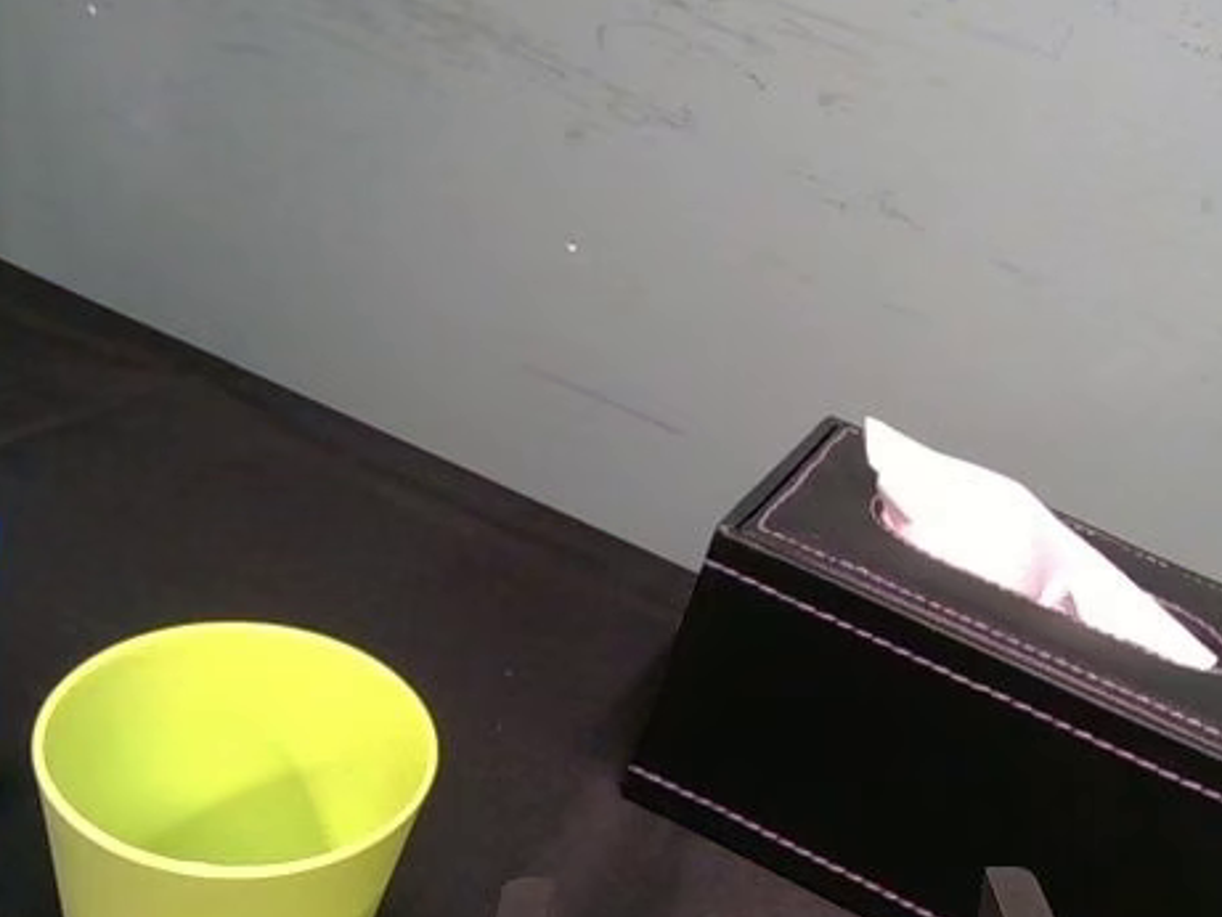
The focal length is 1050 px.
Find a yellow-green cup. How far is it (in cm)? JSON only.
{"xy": [234, 769], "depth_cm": 21.1}
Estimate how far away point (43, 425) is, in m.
0.39
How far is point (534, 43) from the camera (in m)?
0.64
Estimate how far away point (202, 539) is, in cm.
36.2
